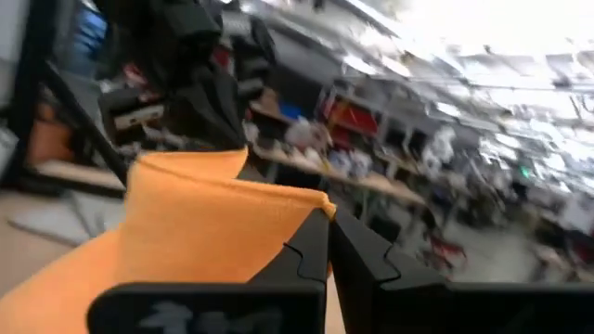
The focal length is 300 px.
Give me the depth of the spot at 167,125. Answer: 0.30 m.
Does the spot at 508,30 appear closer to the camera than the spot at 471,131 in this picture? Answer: Yes.
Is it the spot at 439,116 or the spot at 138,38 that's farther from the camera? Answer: The spot at 439,116.
